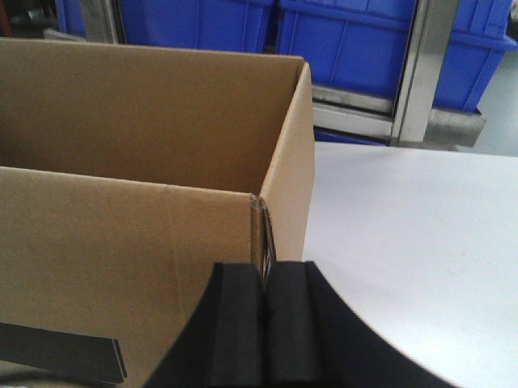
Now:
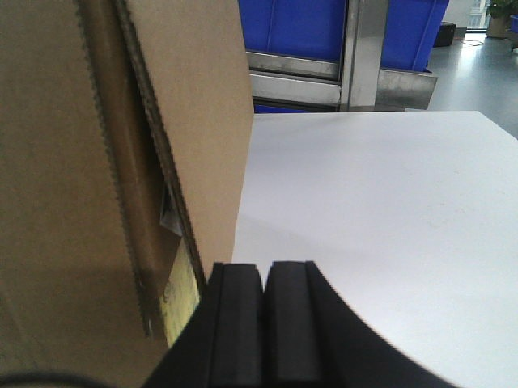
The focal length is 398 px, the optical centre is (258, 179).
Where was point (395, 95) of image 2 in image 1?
[444, 132]
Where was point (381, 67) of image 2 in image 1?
[433, 107]
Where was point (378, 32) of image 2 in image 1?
[433, 76]
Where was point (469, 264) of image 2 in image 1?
[473, 313]
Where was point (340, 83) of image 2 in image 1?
[392, 119]
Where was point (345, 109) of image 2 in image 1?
[395, 143]
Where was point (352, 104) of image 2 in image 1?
[402, 139]
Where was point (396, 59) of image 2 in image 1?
[448, 97]
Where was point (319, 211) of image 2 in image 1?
[358, 247]
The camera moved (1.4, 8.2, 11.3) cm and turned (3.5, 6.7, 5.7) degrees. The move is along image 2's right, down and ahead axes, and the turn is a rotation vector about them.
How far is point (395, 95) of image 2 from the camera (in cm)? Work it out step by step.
Same point in image 1: (444, 132)
Lens distortion: small
Without the rotation = (444, 132) rotated by (-3.5, -6.7, -5.7) degrees = (385, 143)
Shift in y = 143 − 95 = 48 px
Pixels from centre = 143 − 179 = -36 px
Depth = (focal length × move down − pixels from centre × move ahead) ÷ shift = (398 × 8.2 − (-36) × 11.3) ÷ 48 = (3263.6 − (-406.8)) ÷ 48 = 3670.4 ÷ 48 = 76.5 cm
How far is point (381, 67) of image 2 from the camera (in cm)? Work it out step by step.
Same point in image 1: (433, 107)
Lens distortion: small
Without the rotation = (433, 107) rotated by (-3.5, -6.7, -5.7) degrees = (372, 120)
Shift in y = 120 − 67 = 53 px
Pixels from centre = 120 − 179 = -59 px
Depth = (focal length × move down − pixels from centre × move ahead) ÷ shift = (398 × 8.2 − (-59) × 11.3) ÷ 53 = (3263.6 − (-666.7)) ÷ 53 = 3930.3 ÷ 53 = 74.2 cm
